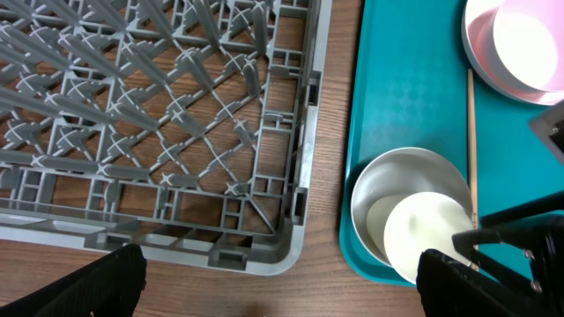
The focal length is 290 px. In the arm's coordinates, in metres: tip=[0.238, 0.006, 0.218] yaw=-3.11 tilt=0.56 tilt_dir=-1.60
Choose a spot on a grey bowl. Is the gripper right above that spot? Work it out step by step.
Grey bowl: pixel (410, 171)
Spot straight below the gripper: (273, 211)
Error right in the image ≈ 0.147 m
Error up in the image ≈ 0.044 m
Image right, in the arm's axes = (cos(yaw), sin(yaw)) = (cos(-3.11), sin(-3.11)) = (-1.000, -0.032)
Image up, in the arm's axes = (-sin(yaw), cos(yaw)) = (0.032, -1.000)
Move = error right × image right + error up × image up = 0.147 × (-1.000, -0.032) + 0.044 × (0.032, -1.000) = (-0.146, -0.049) m
New position = tip + move = (0.238, 0.006) + (-0.146, -0.049) = (0.092, -0.043) m
Length of the move = √((-0.146)² + (-0.049)²) = 0.154 m
Lined up (within 0.02 m)? 0.154 ≥ 0.02, so no
